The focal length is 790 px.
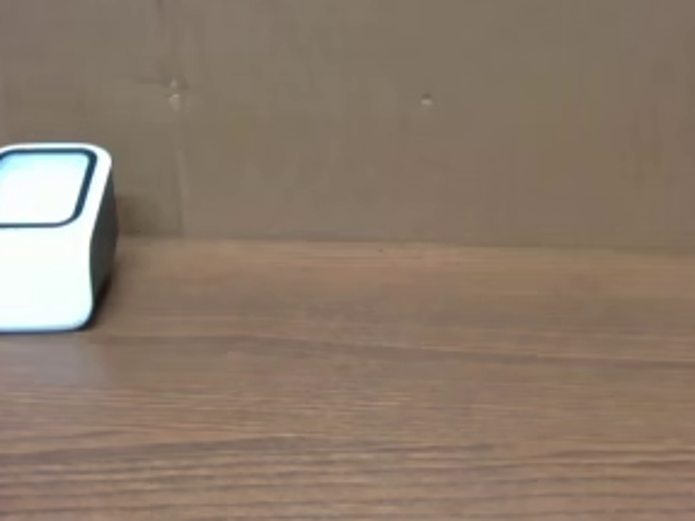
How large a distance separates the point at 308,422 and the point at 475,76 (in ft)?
0.992

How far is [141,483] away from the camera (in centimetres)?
37.9

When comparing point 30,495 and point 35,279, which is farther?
point 35,279

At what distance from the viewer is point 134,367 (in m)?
0.472

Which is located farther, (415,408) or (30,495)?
(415,408)

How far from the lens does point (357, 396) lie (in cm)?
44.4

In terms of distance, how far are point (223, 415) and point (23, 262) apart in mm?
167

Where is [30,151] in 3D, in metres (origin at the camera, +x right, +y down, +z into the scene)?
(-0.222, -0.076, 0.559)

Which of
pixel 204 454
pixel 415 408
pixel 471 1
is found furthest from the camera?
pixel 471 1

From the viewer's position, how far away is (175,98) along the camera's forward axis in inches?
24.04

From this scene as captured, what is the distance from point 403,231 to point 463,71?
136 mm

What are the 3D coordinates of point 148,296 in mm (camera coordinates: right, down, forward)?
(-139, 26, 556)

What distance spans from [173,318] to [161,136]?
17.0 cm

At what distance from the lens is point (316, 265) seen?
60.2 centimetres

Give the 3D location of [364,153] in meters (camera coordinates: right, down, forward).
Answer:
(0.014, -0.083, 0.617)

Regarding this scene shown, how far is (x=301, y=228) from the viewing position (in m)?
0.647

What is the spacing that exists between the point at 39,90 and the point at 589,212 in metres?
0.441

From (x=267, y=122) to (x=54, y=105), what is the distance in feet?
0.548

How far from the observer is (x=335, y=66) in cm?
59.2

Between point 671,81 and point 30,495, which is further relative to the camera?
point 671,81

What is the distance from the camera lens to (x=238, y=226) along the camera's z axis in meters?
0.650

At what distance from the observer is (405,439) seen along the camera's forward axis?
407 millimetres

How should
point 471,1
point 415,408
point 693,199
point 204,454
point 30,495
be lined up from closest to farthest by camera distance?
point 30,495
point 204,454
point 415,408
point 471,1
point 693,199
